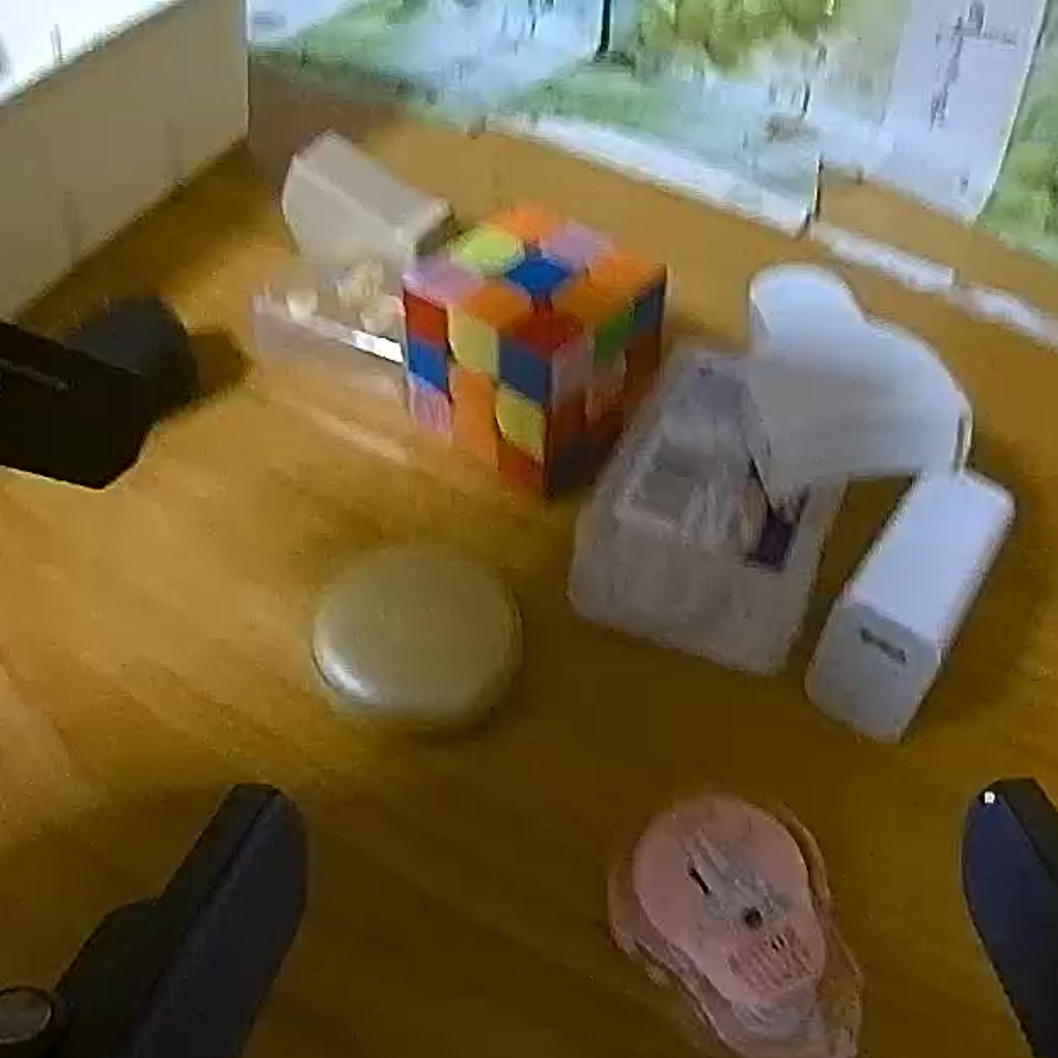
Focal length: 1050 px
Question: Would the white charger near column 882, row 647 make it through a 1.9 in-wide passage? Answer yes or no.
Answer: Yes.

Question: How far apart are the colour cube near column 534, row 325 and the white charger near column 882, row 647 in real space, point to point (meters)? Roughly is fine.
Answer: Somewhere around 0.12 m.

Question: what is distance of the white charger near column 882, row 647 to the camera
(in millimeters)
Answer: About 234 mm.

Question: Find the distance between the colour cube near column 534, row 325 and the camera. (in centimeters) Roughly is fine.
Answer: Close to 27 cm.

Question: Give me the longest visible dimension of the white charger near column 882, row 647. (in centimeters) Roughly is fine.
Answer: It comes to about 7 cm.

